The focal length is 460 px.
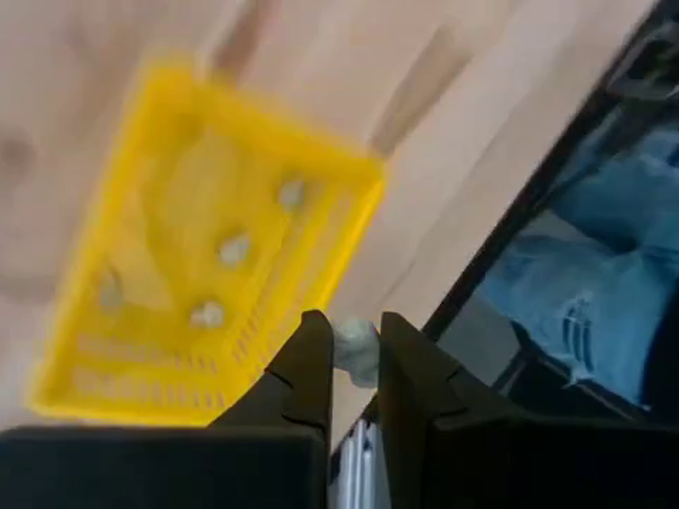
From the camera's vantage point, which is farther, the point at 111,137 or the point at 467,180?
the point at 467,180

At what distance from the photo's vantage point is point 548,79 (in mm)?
323

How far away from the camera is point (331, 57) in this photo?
245mm

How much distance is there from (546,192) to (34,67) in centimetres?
33.2

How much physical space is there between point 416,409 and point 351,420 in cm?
30.7

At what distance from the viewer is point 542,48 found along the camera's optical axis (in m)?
0.310

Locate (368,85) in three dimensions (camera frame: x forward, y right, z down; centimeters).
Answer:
(26.1, 1.6, -9.6)

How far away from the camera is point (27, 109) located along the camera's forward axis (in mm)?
188

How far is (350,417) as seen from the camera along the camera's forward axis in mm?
357

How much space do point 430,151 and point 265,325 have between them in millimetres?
152

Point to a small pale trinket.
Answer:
(351, 348)

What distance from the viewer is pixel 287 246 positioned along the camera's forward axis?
259mm

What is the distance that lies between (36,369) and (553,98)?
36.9cm

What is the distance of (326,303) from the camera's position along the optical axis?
227mm

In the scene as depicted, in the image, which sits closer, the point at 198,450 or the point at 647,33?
the point at 198,450

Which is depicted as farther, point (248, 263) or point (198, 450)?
point (248, 263)

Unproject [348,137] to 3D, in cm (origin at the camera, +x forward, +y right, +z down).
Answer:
(26.7, 0.5, -6.8)

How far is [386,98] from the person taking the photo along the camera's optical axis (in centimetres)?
26.9
